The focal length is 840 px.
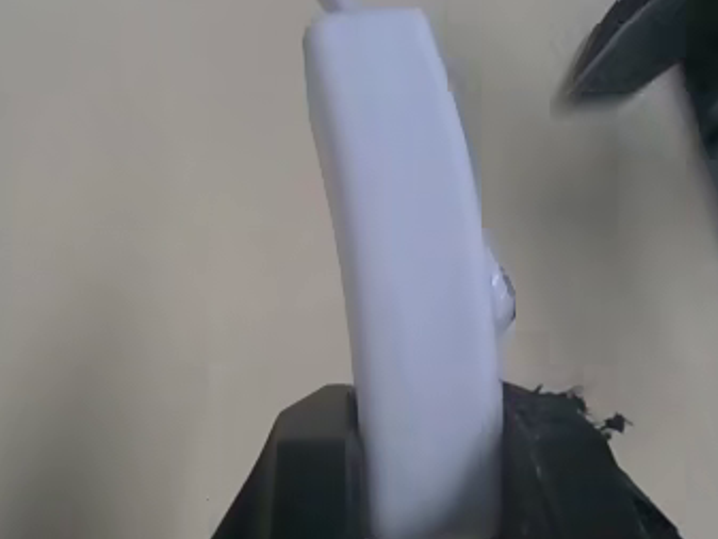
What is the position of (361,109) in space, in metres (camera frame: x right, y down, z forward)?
(0.000, -0.016, 0.086)

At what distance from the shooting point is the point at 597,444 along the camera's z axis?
0.077m

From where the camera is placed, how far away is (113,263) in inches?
8.60

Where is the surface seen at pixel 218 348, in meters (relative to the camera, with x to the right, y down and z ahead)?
(-0.036, 0.021, 0.215)

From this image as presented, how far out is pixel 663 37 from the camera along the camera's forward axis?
0.707ft

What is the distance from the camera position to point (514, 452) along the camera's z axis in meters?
0.077

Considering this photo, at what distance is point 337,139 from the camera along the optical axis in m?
0.086

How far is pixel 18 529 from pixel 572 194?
0.748ft

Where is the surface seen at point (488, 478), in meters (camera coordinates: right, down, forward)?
(0.012, 0.020, 0.080)

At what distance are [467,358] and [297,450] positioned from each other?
1.8cm

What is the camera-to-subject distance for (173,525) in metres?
0.181

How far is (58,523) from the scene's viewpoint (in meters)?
0.171

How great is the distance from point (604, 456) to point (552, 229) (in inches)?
9.21

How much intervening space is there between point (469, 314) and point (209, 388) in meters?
0.136

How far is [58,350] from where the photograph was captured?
196mm

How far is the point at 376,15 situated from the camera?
9.3 centimetres
